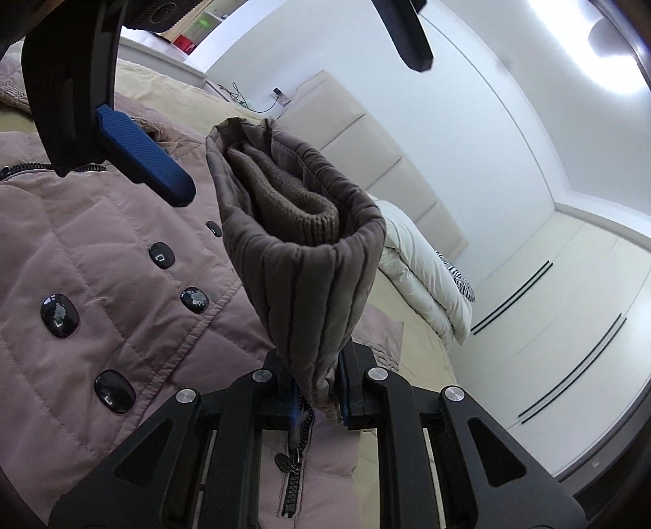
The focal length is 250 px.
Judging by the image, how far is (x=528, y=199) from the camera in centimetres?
181.1

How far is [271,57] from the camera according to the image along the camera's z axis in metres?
1.661

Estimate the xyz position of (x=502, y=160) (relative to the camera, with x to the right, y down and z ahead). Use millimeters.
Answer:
(1688, -1019, 1750)

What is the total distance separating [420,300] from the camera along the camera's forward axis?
1162 millimetres

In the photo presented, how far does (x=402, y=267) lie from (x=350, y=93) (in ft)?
5.273

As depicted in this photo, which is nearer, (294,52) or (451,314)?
(451,314)

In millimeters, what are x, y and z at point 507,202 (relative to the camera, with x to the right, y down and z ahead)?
(1777, -655, 1870)

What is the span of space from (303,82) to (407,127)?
986 millimetres

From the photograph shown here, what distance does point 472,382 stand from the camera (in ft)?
4.946

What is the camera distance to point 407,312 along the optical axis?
1.066 metres

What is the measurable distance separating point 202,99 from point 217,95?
107.0 cm

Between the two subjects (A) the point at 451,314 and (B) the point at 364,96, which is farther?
(B) the point at 364,96

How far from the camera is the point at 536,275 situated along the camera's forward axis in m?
1.675

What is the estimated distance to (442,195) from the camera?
6.449 feet

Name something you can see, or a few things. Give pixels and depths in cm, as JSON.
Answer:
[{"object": "padded headboard", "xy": [366, 155], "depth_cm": 182.9}]

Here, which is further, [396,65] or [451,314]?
[396,65]

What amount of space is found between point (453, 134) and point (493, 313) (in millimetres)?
1601

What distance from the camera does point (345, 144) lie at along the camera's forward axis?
182.4cm
